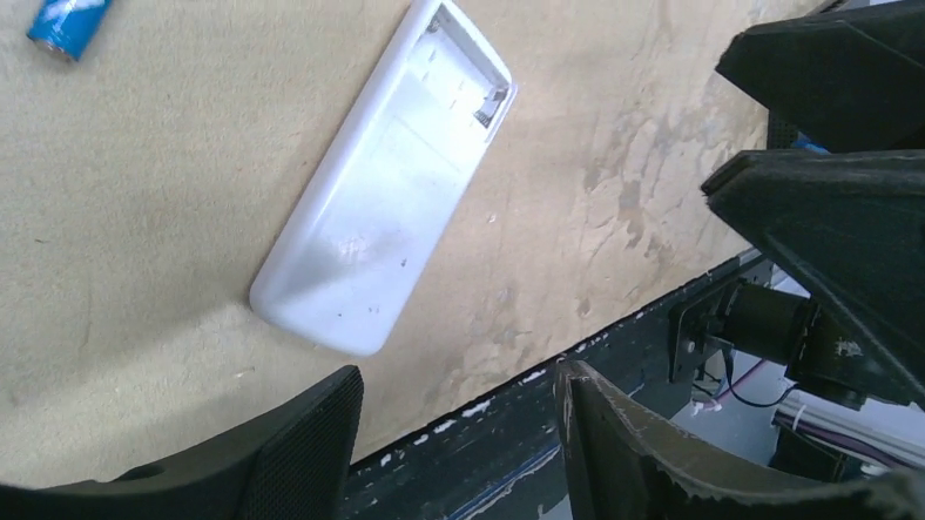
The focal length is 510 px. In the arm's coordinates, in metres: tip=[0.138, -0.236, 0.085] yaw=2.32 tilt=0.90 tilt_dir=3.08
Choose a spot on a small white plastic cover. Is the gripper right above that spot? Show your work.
Small white plastic cover: at (351, 251)
Going straight down, the gripper lands at: (367, 319)
Offset right in the picture ≈ -0.005 m
Offset up in the picture ≈ 0.027 m
Picture right, in the arm's axes = (cos(yaw), sin(yaw)) = (cos(2.32), sin(2.32)) = (-0.681, 0.732)
Picture up, in the arm's axes = (-sin(yaw), cos(yaw)) = (-0.732, -0.681)
Move = offset right × picture right + offset up × picture up = -0.005 × (-0.681, 0.732) + 0.027 × (-0.732, -0.681) = (-0.016, -0.022) m
New position = tip + move = (0.138, -0.236) + (-0.016, -0.022) = (0.122, -0.258) m
Distance to move = √((-0.016)² + (-0.022)²) = 0.027 m
Lined up (within 0.02 m)? 0.027 ≥ 0.02, so no
